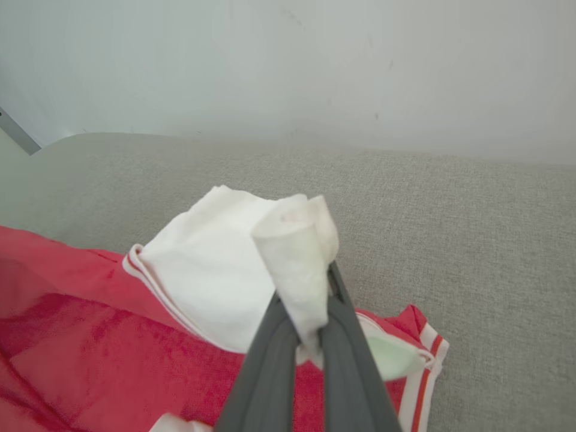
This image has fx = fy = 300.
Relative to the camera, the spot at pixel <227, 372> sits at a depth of 180 millimetres.
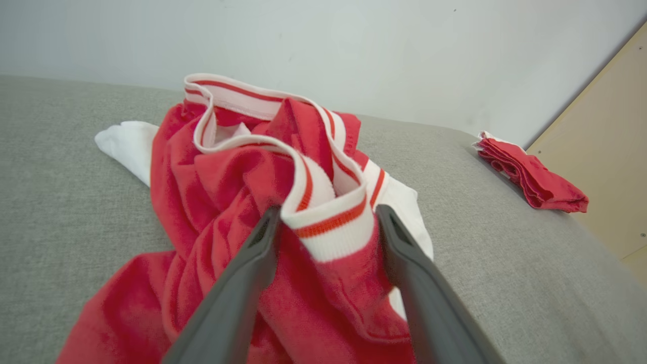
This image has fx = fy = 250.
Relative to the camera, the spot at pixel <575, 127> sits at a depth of 1072 millimetres.
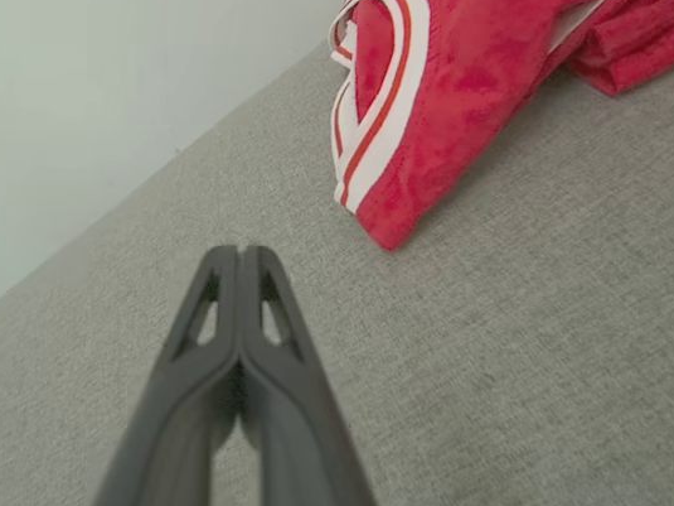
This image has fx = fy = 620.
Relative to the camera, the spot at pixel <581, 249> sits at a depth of 197 millimetres.
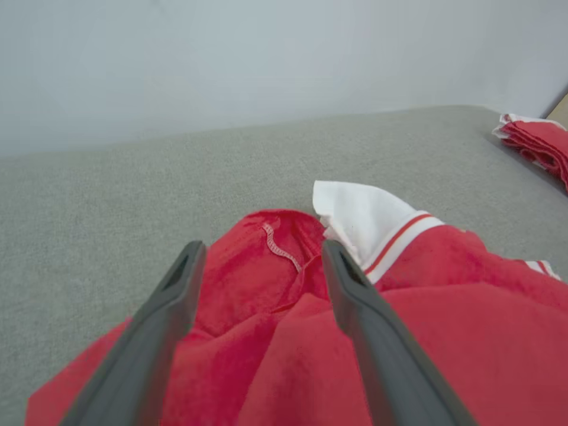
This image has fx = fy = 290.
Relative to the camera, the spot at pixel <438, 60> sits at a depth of 786 millimetres.
